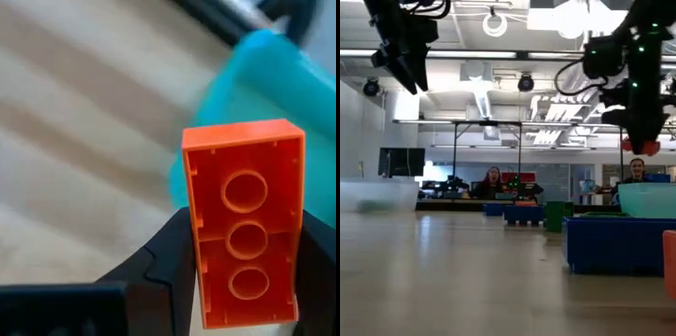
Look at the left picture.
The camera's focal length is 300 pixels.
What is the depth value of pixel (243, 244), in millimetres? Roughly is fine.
around 85 mm

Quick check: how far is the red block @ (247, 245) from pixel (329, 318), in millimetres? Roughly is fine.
around 28 mm

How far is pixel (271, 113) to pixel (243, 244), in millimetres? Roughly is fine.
around 195 mm

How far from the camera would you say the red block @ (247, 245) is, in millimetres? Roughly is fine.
around 85 mm

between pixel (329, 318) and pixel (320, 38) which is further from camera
pixel (320, 38)

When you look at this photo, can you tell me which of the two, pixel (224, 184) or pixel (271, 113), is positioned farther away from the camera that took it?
pixel (271, 113)

